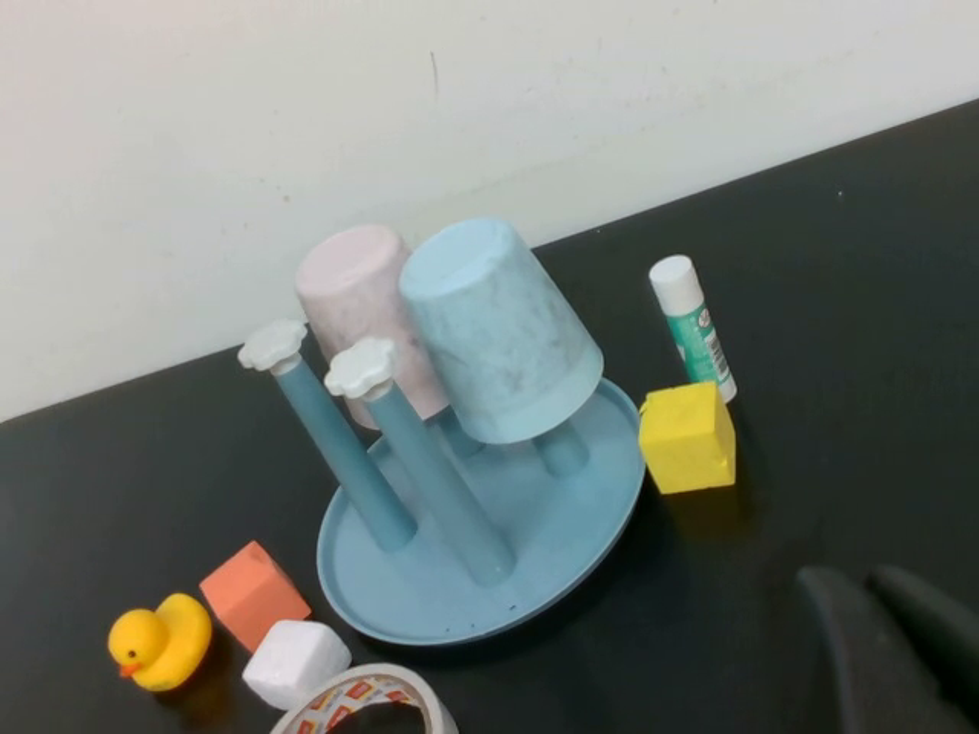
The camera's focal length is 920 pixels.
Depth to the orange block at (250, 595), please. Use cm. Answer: About 39.5 cm
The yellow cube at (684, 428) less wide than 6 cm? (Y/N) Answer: Y
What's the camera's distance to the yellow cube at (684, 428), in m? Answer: About 0.359 m
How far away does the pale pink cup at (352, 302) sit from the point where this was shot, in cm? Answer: About 36.5 cm
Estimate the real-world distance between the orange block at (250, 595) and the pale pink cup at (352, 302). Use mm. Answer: About 135 mm
